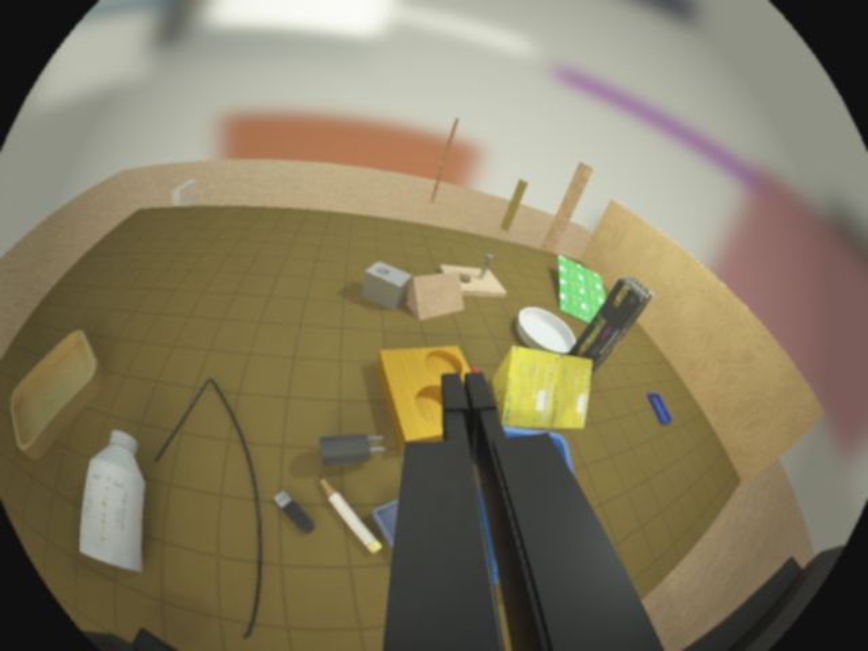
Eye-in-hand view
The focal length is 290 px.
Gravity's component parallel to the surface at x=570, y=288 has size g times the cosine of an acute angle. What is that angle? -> Around 79°.
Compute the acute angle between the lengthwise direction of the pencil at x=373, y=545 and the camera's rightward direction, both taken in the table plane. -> Around 46°.
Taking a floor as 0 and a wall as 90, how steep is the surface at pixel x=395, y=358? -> Around 0°.
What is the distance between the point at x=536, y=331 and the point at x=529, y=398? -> Around 19.0 cm.
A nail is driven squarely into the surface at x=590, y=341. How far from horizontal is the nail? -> Around 0°.
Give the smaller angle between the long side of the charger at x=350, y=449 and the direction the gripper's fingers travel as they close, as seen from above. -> Around 16°.
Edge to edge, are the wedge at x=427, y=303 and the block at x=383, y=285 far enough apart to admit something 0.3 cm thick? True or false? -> True.
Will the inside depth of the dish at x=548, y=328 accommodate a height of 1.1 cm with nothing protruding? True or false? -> True.
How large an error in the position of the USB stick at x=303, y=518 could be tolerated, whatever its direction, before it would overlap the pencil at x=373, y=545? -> Around 2.4 cm.
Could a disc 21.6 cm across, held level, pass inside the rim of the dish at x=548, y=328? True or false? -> False.
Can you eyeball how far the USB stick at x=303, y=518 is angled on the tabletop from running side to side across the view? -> Around 36°.
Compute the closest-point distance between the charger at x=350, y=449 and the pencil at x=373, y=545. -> Around 0.9 cm.
